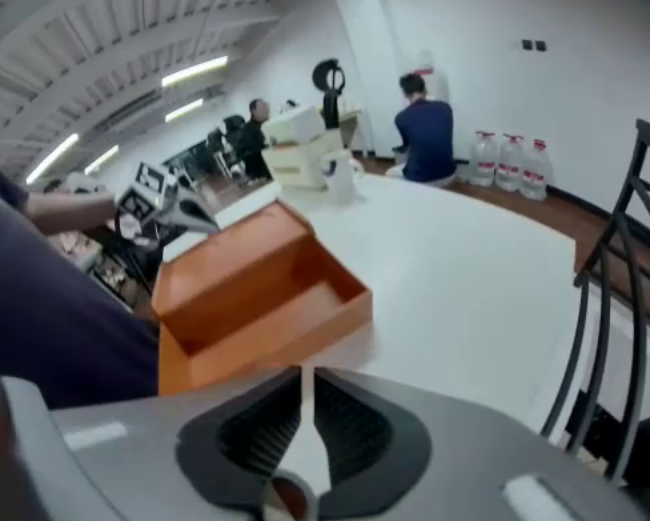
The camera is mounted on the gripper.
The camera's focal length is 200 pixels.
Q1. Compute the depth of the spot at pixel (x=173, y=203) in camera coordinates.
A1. Approximately 29.8 centimeters.

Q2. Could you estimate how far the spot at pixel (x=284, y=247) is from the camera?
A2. It's about 26.5 centimeters away.

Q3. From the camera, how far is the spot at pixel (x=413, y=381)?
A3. Roughly 16.8 centimeters.

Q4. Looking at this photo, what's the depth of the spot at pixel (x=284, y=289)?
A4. Its depth is about 29.2 centimeters.

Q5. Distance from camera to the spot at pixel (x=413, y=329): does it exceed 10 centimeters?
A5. Yes.

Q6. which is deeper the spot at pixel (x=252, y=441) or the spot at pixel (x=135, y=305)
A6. The spot at pixel (x=135, y=305) sits farther back.

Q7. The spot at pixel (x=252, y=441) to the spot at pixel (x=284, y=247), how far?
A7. The distance is about 22.8 centimeters.

